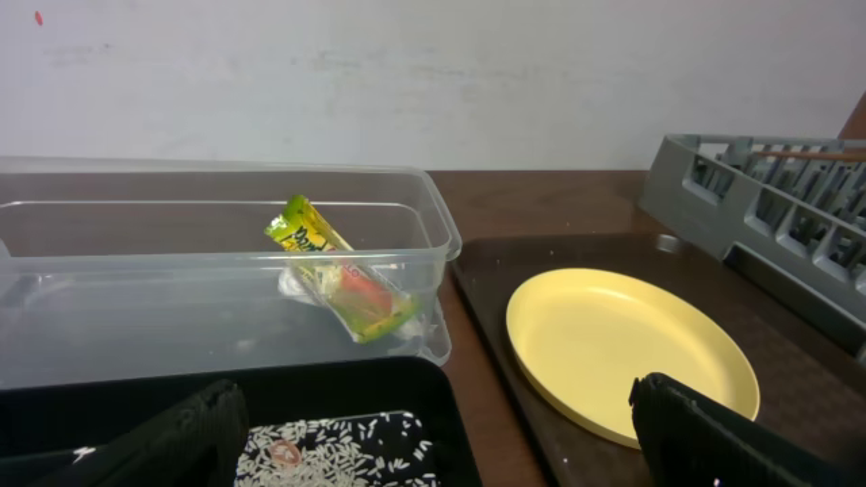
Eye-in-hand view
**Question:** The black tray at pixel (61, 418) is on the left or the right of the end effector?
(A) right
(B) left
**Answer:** (B)

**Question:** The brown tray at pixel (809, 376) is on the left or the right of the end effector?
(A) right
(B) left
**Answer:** (A)

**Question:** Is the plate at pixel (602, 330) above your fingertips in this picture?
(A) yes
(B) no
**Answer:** (A)

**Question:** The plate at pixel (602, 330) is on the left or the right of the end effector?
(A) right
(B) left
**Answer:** (A)

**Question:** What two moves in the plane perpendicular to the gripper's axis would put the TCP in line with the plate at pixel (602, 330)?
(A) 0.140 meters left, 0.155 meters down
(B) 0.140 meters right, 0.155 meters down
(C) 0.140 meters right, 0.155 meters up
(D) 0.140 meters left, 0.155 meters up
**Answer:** (B)

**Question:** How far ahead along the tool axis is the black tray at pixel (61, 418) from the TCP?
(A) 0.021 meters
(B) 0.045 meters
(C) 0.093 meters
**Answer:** (C)

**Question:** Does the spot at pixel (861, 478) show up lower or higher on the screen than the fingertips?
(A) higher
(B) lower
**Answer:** (B)

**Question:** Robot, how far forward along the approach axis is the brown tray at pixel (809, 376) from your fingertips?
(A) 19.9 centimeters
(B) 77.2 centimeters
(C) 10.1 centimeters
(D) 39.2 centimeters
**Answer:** (A)

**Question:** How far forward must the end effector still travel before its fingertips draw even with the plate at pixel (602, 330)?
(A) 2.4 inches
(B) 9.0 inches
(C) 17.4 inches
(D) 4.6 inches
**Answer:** (B)

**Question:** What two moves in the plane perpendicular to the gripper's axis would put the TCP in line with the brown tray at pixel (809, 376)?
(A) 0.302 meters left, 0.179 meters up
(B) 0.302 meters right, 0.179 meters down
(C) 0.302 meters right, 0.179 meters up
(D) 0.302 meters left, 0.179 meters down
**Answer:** (B)

